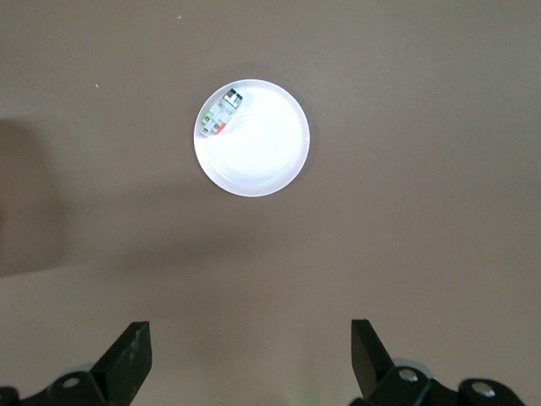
- Of the point at (536, 366) and the point at (395, 109), which lies nearer to the camera?
- The point at (395, 109)
- Calculate the distance from the point at (482, 382) to the point at (75, 341).
- About 27.5 in
- Pick the farther one: the point at (482, 382) or the point at (405, 103).
- The point at (405, 103)
- How far off is the point at (174, 166) from the point at (405, 103)?
- About 15.5 in
- depth of the point at (75, 341)
- About 24.4 in
- Please determine how far apart the point at (536, 366) and the point at (395, 109) are.
- About 23.2 in
- The point at (337, 230) — depth?
- About 23.5 in
